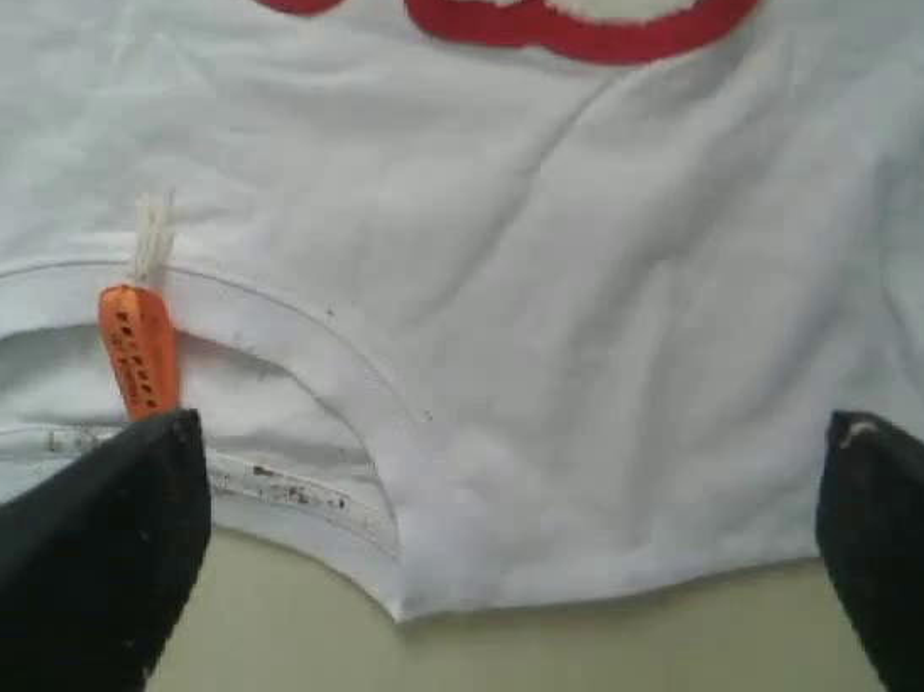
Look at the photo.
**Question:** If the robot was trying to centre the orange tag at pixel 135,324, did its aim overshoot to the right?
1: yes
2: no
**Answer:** 1

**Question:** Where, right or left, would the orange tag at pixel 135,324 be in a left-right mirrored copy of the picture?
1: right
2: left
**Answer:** 1

